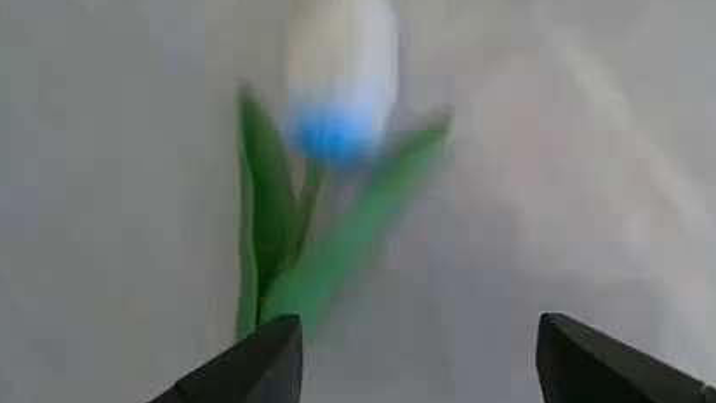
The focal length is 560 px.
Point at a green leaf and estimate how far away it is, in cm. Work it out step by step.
Location: (265, 172)
Opposite edges: (243, 211), (295, 212)
Size in the image = sqrt((295 - 243)^2 + (212 - 211)^2) = 52 px
True size: about 1.7 cm
Distance from the camera = focal length * true size / size in the image = 560 * 1.7 / 52 = 18.3 cm
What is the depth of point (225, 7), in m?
0.18
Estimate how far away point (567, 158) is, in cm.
16.4
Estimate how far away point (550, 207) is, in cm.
16.4
